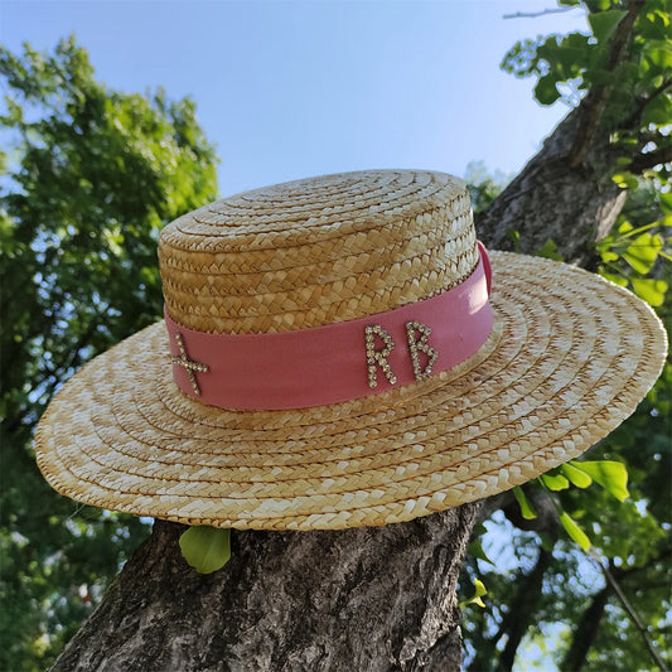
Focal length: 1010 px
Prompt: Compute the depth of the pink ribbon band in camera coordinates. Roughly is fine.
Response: 53 cm

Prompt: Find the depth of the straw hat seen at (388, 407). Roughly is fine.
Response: 55 cm

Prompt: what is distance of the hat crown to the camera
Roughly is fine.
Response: 52 cm

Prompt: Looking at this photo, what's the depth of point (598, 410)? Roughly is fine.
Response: 52 cm

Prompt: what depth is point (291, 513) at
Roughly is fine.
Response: 48 cm

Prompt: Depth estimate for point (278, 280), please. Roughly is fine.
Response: 53 cm

